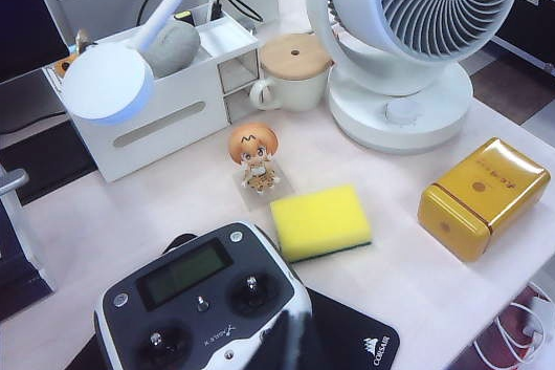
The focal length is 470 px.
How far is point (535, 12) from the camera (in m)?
1.834
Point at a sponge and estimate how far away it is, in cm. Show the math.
Position in the image: (323, 222)
Opposite edges: (278, 233), (363, 212)
Size in pixels = √((363 − 278)² + (233 − 212)²) = 88 px
Actual size ≈ 9.9 cm
Depth = focal length × actual size ÷ size in pixels = 470 × 9.9 ÷ 88 = 52.9 cm
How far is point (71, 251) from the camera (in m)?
0.535
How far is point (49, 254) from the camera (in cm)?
53.2
